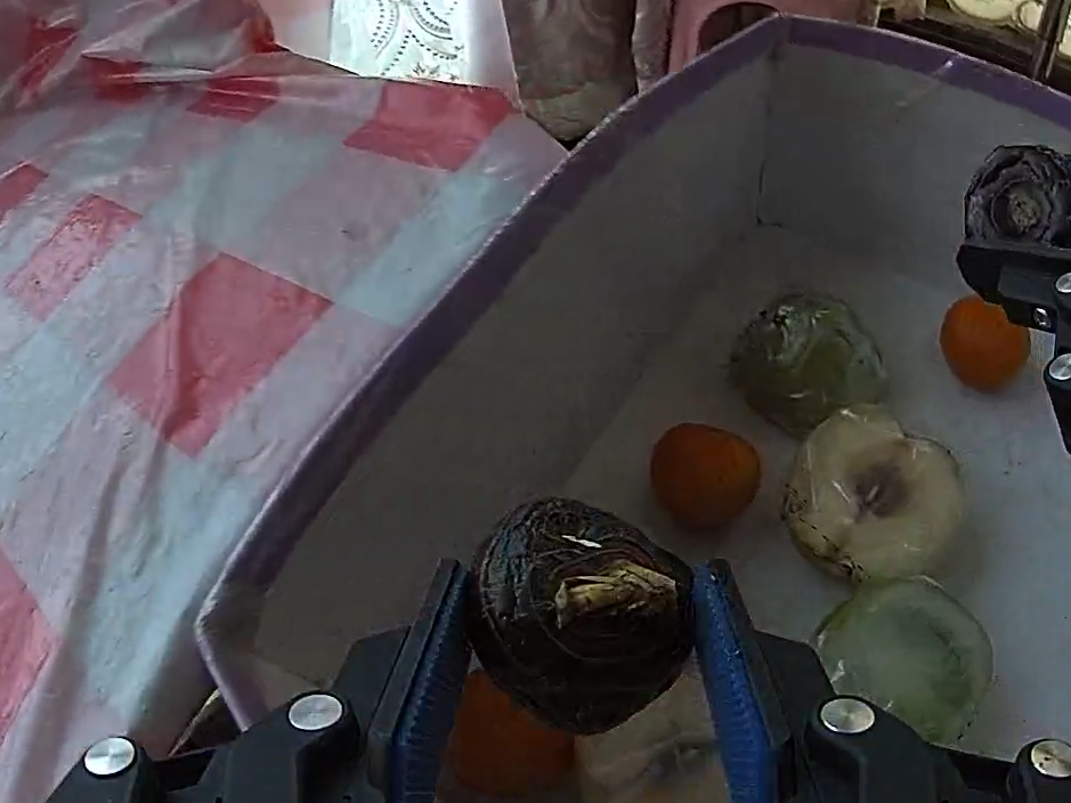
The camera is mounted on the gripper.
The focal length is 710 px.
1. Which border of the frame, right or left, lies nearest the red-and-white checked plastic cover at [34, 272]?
left
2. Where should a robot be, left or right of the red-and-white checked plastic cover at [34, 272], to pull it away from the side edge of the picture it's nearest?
right
